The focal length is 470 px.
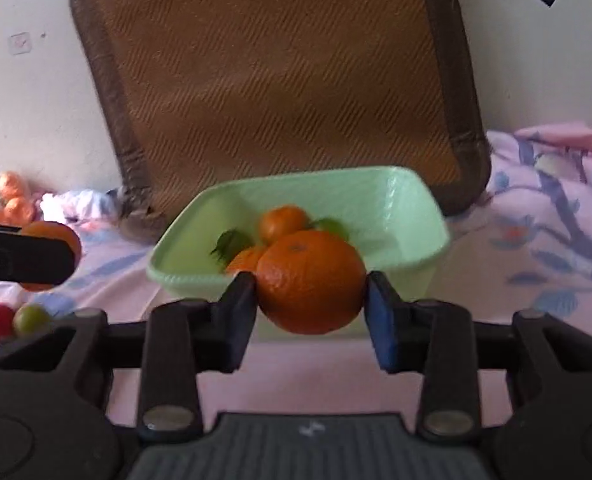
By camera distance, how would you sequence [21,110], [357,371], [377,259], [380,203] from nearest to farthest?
[357,371], [377,259], [380,203], [21,110]

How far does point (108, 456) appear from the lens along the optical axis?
52 millimetres

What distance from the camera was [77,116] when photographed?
0.483 meters

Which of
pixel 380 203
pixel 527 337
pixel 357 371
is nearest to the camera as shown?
pixel 527 337

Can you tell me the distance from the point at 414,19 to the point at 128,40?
282 mm

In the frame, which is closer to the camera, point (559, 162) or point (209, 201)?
point (209, 201)

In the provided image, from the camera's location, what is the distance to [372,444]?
0.183 ft

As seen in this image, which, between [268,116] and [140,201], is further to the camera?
[140,201]

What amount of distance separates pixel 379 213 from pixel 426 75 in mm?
146

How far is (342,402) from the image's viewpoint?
0.216 meters

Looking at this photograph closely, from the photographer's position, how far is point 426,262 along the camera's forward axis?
22.5cm

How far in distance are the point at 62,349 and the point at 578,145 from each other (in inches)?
18.66

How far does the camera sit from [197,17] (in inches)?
16.15

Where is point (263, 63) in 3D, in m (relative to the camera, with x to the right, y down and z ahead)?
(-0.032, -0.165, 0.422)

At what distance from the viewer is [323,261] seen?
12.4cm

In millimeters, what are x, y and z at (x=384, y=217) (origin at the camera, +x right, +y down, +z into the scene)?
(69, -17, 364)

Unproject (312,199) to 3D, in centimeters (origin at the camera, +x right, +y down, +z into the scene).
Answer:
(1.3, -3.2, 37.6)

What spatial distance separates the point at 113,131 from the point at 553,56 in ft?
1.552

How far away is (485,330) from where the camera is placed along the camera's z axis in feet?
0.288

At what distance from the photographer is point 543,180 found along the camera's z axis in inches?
14.77

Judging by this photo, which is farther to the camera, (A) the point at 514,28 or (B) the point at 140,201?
(B) the point at 140,201

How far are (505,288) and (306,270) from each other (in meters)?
0.198

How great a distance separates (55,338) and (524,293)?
0.851 feet
